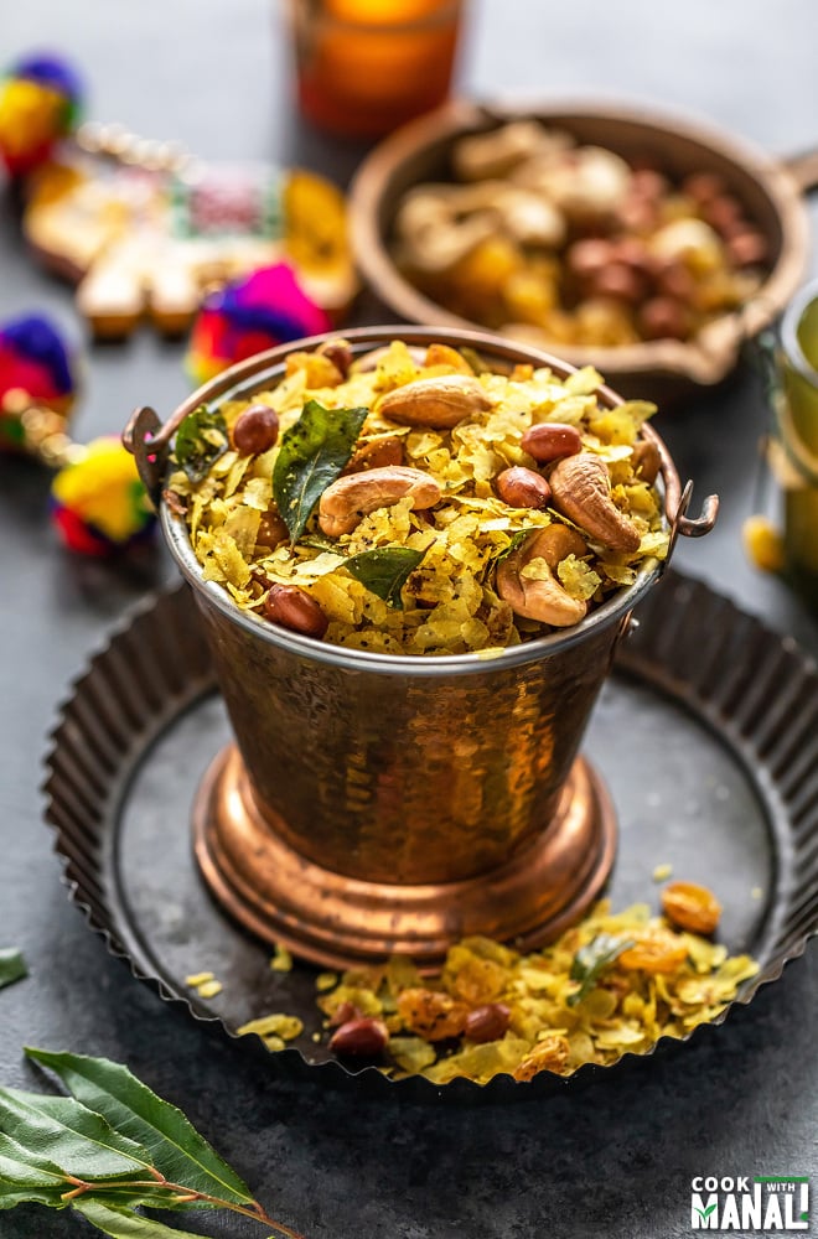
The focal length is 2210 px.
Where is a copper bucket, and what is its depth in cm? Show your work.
Position in the image: (398, 753)
Opposite edges: (284, 347), (452, 937)
Apparent size = √((452 - 284)² + (937 - 347)²) = 613 px
Actual size ≈ 13.9 cm
Depth = focal length × actual size / apparent size = 2210 × 13.9 / 613 = 50.1 cm
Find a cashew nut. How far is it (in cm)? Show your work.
Position in the image: (373, 496)
Opposite edges: (319, 512), (433, 477)
Apparent size = √((433 - 319)² + (512 - 477)²) = 119 px
Actual size ≈ 2.5 cm
Depth = focal length × actual size / apparent size = 2210 × 2.5 / 119 = 46.4 cm
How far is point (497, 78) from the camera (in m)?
0.877
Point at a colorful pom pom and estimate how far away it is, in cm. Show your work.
Position in the image: (250, 320)
Opposite edges: (186, 358), (304, 293)
Apparent size = √((304 - 186)² + (358 - 293)²) = 135 px
Actual size ≈ 4.0 cm
Depth = focal length × actual size / apparent size = 2210 × 4.0 / 135 = 65.5 cm
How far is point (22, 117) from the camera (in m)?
0.764
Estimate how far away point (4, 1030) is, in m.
0.508
